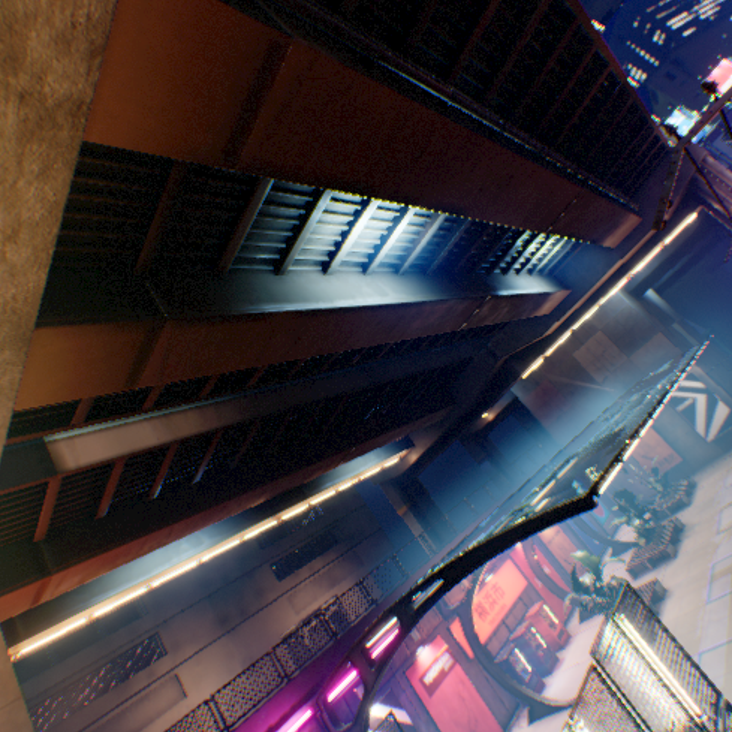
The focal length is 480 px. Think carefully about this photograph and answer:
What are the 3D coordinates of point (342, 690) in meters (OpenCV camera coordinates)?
(-0.75, 11.26, 17.46)

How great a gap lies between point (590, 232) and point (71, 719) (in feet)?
130

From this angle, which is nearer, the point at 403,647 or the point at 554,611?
the point at 403,647

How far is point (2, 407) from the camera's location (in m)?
7.51

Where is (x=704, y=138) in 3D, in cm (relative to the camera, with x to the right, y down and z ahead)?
(3622, -2435, 4758)

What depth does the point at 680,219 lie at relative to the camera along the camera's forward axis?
82.4 feet

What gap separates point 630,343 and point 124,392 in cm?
3488

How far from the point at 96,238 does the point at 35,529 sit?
11.7 metres

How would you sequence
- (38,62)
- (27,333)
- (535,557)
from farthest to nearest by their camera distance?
(535,557) > (27,333) > (38,62)

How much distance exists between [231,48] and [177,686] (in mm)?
39463

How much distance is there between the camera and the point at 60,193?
17.7 feet

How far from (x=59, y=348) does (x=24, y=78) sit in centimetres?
503

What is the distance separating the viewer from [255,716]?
16.6 metres

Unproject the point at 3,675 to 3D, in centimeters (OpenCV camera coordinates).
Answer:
(-756, 647, 1101)

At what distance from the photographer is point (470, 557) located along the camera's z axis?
12.1 metres

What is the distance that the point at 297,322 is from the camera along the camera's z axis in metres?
12.3

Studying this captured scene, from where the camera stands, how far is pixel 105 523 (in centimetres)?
1739

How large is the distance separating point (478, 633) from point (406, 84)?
2137 cm

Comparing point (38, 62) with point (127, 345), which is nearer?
point (38, 62)

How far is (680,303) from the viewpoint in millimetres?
74188

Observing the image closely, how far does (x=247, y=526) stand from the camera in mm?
26045

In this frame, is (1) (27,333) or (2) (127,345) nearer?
(1) (27,333)

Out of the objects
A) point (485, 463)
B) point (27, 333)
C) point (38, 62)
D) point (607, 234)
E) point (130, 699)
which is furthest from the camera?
point (485, 463)
